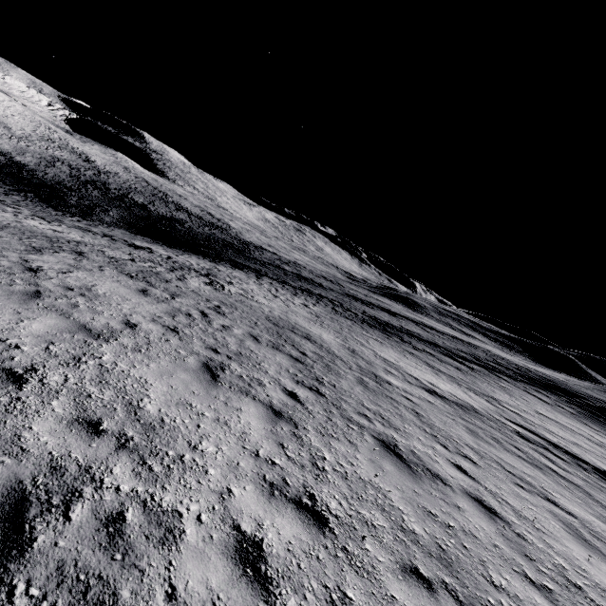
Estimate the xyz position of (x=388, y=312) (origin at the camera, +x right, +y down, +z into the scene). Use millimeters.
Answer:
(13499, 1456, 48181)

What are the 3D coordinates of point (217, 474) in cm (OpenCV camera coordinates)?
(-104, 207, 367)

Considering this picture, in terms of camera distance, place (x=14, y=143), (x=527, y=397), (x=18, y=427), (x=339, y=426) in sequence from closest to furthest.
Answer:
(x=18, y=427) < (x=339, y=426) < (x=527, y=397) < (x=14, y=143)

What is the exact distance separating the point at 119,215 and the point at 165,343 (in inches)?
2531

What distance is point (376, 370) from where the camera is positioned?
13.4m

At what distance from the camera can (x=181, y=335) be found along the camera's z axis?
7829 mm

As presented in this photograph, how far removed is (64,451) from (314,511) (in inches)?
113

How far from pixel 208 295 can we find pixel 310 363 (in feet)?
23.4

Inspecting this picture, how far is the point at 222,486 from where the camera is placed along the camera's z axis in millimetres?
3523

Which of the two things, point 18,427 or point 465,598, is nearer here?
point 18,427

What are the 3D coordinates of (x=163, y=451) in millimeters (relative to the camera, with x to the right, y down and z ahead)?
(-1680, 1799, 3674)

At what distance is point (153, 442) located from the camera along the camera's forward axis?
3754 millimetres

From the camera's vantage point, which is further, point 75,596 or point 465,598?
point 465,598

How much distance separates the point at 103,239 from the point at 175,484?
2369 cm

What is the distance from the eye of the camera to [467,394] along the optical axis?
55.4 feet

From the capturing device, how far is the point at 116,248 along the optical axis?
19538mm

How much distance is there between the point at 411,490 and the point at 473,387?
17298 millimetres

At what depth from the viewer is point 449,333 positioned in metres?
47.5

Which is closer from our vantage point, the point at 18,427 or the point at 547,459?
the point at 18,427

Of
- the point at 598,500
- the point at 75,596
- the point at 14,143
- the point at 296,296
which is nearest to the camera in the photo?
the point at 75,596

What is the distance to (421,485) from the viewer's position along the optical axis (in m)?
5.39

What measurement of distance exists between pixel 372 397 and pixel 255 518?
6.59m

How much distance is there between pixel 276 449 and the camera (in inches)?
184
